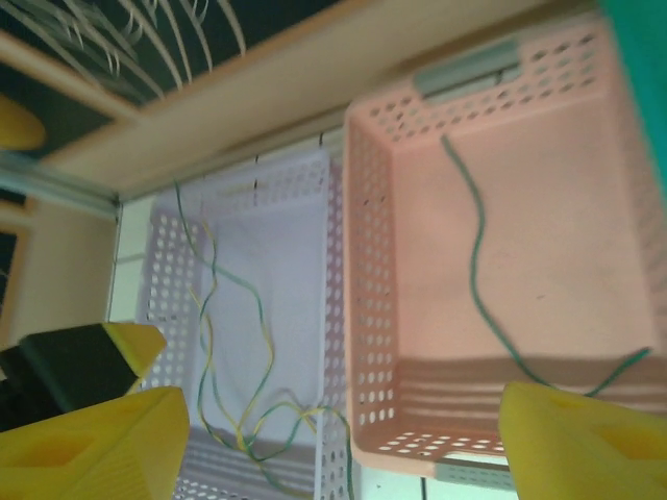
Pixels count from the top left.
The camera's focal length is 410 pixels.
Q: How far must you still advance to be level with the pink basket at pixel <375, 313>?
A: 222 millimetres.
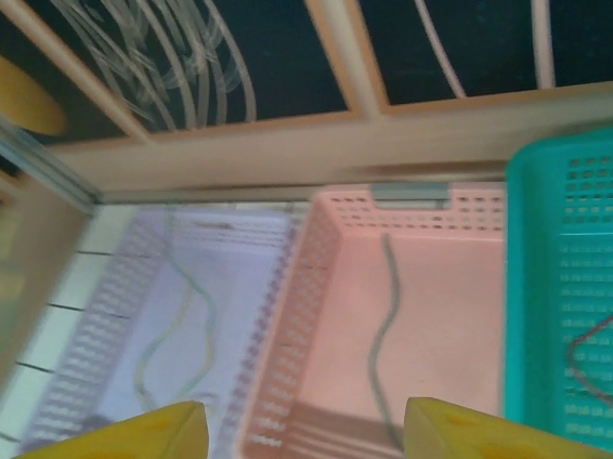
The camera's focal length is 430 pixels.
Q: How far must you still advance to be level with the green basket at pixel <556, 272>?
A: 294 millimetres.
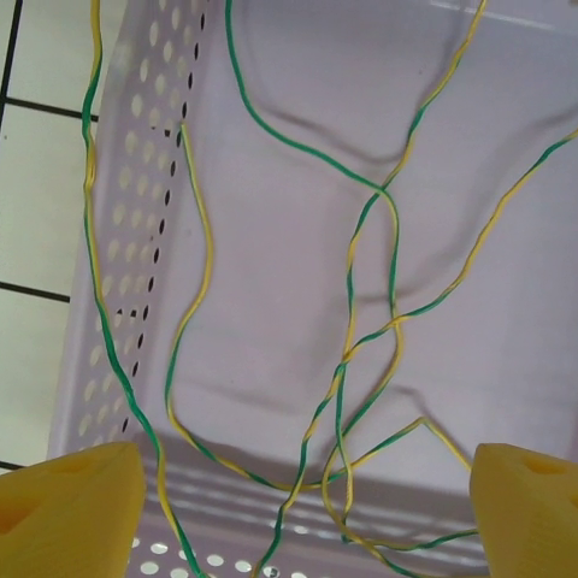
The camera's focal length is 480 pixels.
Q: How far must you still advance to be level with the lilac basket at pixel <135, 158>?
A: 129 millimetres.
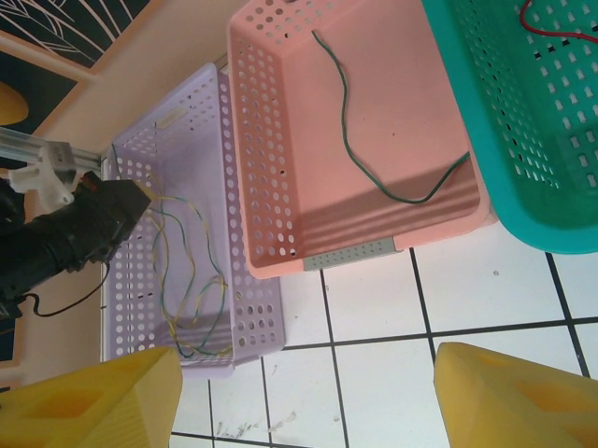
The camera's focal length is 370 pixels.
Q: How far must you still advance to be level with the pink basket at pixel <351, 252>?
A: 167 millimetres.
